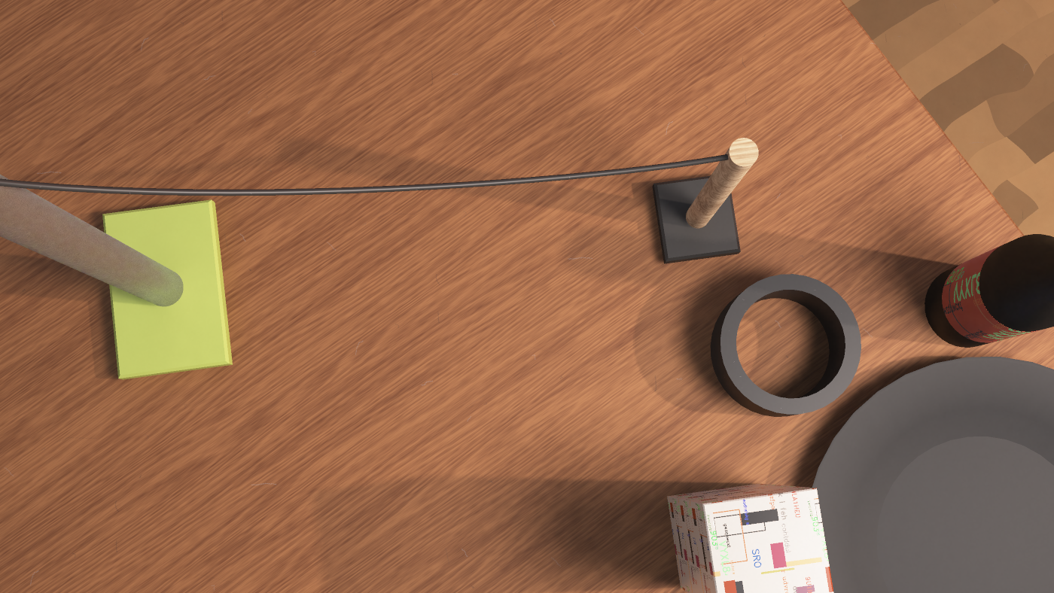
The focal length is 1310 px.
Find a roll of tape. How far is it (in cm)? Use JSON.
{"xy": [833, 325], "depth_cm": 93.3}
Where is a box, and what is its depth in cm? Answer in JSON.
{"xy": [750, 540], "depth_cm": 75.8}
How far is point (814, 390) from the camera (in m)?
0.930
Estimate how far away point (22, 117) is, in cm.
97.7
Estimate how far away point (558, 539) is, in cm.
94.0
